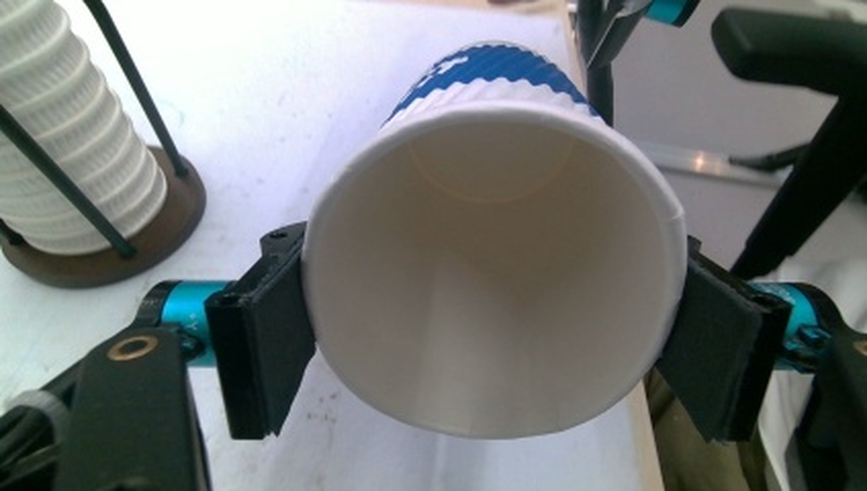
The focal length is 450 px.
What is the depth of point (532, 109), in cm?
6.8
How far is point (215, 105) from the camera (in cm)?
34.4
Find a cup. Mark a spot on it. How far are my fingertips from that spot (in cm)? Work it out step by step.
Where the fingertips would meet: at (471, 274), depth ≈ 11.4 cm
Cup: at (491, 285), depth ≈ 12.9 cm
Forward = object depth − fingertip depth = 12.9 − 11.4 = 1.5 cm
Right of the fingertips ≈ 0.7 cm
Down from the fingertips ≈ 0.4 cm
Total distance = √(forward² + right² + down²) = √(1.5² + 0.7² + 0.4²) = 1.7 cm
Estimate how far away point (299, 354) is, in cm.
8.7
